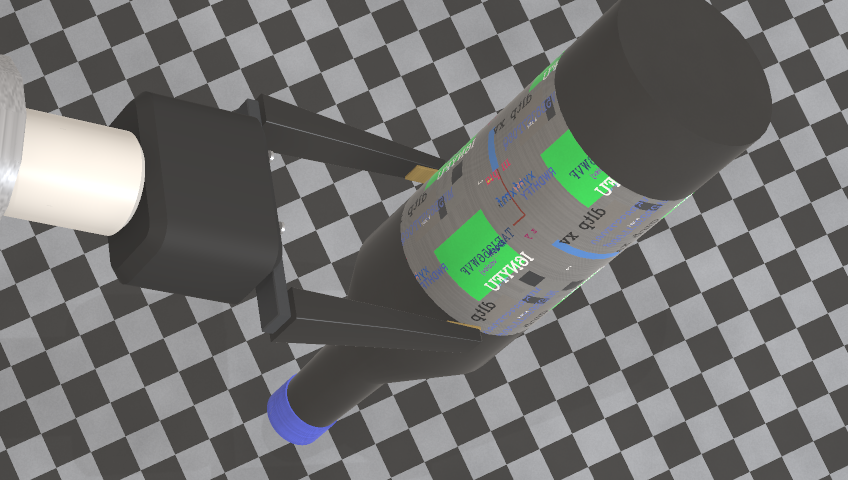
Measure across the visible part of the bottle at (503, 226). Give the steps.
Physical size: about 7.5 cm
Edges: (449, 160), (563, 299)
Apparent size = sqrt((563 - 449)^2 + (299 - 160)^2) = 180 px
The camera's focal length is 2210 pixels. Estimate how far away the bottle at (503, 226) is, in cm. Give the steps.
Distance from the camera = focal length * physical size / apparent size = 2210 * 7.5 / 180 = 92.1 cm
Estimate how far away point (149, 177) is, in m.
0.84
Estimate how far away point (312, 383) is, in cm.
101.4
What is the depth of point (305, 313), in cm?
86.3
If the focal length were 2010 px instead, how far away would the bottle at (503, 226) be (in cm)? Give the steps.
Distance from the camera = focal length * physical size / apparent size = 2010 * 7.5 / 180 = 83.8 cm
